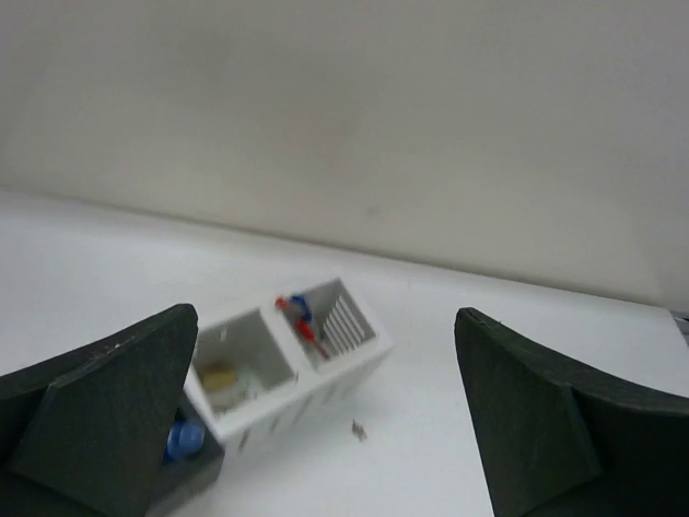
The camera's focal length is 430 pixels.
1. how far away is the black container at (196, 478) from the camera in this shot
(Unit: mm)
309 mm.
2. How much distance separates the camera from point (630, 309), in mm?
739 mm.
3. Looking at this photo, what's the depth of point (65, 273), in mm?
491 mm.
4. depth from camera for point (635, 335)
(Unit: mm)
705 mm.
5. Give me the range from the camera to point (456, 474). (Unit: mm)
484 mm.
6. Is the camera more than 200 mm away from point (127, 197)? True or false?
True.
